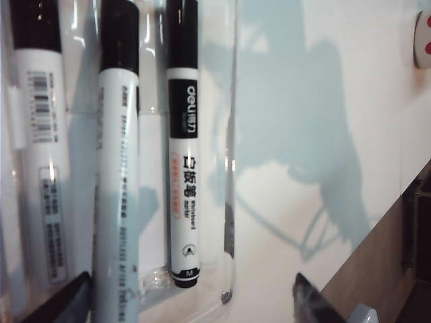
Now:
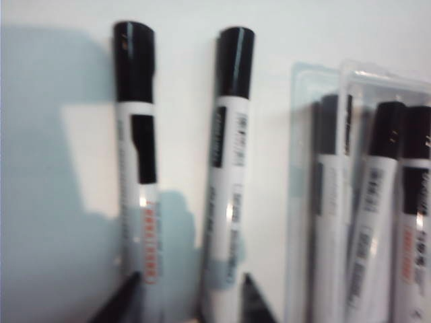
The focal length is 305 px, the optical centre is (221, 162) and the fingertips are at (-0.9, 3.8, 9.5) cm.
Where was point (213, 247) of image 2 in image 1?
out of view
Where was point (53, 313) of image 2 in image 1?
out of view
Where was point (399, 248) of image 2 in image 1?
[170, 180]
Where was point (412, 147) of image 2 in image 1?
[176, 53]
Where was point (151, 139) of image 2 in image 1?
out of view
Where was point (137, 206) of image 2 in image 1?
out of view
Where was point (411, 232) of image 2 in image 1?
[178, 160]
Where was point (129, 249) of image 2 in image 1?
out of view
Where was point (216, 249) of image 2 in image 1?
out of view
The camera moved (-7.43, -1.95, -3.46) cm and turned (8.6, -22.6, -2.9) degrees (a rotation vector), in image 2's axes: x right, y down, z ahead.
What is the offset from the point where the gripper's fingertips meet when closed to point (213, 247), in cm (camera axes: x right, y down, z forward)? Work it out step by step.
Same point in image 1: out of view, so can't triangulate
Depth by eye ≈ 14.0 cm
Right of the camera = (x − centre x) × depth / focal length = (213 − 221) × 14.0 / 305 = -0.4 cm
Down from the camera = (y − centre y) × depth / focal length = (247 − 162) × 14.0 / 305 = 3.9 cm
Offset = (right, down, depth) − fingertips = (-0.4, 3.9, 14.0) − (-0.9, 3.8, 9.5) = (0.5, 0.1, 4.5) cm
Between the fingers? no
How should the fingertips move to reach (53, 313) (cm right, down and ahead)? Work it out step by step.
Same point in image 1: out of view, so can't triangulate
Depth by eye ≈ 12.6 cm
Right of the camera = (x − centre x) × depth / focal length = (53 − 221) × 12.6 / 305 = -6.9 cm
Down from the camera = (y − centre y) × depth / focal length = (313 − 162) × 12.6 / 305 = 6.2 cm
Offset = (right, down, depth) − fingertips = (-6.9, 6.2, 12.6) − (-0.9, 3.8, 9.5) = (-6.0, 2.4, 3.1) cm
Between the fingers? no
